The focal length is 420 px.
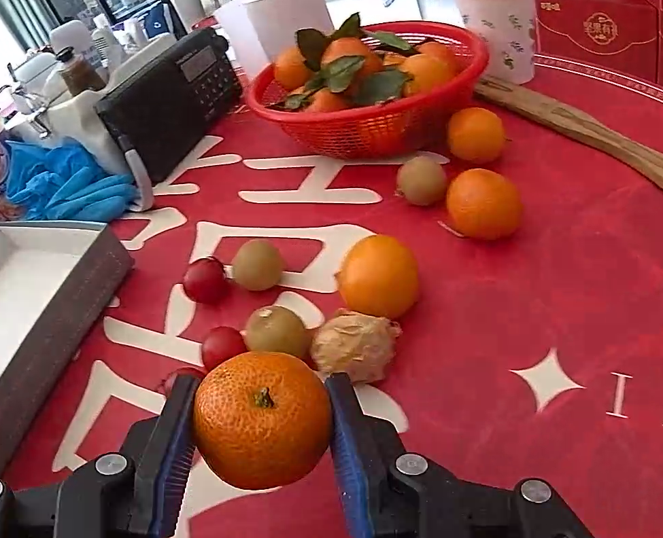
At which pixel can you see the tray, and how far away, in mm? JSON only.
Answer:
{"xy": [34, 282], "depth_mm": 281}

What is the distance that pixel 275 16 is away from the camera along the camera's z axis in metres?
0.333

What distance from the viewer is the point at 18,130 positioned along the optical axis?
0.333 m

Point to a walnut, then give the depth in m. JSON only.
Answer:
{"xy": [355, 344], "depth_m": 0.149}

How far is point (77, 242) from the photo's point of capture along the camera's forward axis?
26.4cm

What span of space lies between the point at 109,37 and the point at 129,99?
0.320 ft

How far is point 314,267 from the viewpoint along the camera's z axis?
0.215m

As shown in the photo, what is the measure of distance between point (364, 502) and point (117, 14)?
2491 millimetres

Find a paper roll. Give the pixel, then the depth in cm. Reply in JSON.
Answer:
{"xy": [279, 17], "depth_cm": 33.3}

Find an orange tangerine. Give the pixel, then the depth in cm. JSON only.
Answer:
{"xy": [262, 419], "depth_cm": 9.4}

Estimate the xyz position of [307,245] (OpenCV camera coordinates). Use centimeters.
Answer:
(-1.3, -1.3, 22.8)

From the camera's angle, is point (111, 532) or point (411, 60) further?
point (411, 60)

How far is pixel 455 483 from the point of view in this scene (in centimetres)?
7.4

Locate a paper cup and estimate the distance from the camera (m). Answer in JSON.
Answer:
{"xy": [496, 17], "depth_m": 0.251}

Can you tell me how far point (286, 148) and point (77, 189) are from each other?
181 millimetres

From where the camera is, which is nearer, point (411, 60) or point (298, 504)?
point (298, 504)

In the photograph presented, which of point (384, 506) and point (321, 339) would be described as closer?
point (384, 506)

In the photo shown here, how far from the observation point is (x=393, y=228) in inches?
8.63

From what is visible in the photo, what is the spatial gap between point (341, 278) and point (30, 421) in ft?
0.646

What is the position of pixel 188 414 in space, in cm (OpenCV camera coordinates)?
(-3.5, 3.6, 9.6)

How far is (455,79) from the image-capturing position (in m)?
0.209

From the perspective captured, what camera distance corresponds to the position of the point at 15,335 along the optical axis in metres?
0.243

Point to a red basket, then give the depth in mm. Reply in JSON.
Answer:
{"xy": [374, 126], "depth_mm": 225}
